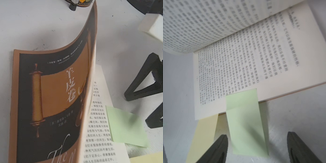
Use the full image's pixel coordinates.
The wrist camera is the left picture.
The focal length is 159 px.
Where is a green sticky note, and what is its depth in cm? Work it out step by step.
Position in the image: (125, 127)
Endpoints: (123, 143), (129, 112)
Size in the image = sqrt((129 - 123)**2 + (143 - 112)**2) = 32 px
Physical size ~ 5.0 cm
Depth = focal length * physical size / size in the image = 159 * 5.0 / 32 = 24.8 cm
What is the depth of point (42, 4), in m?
0.33
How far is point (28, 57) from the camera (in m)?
0.24
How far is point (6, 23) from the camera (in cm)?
26.5
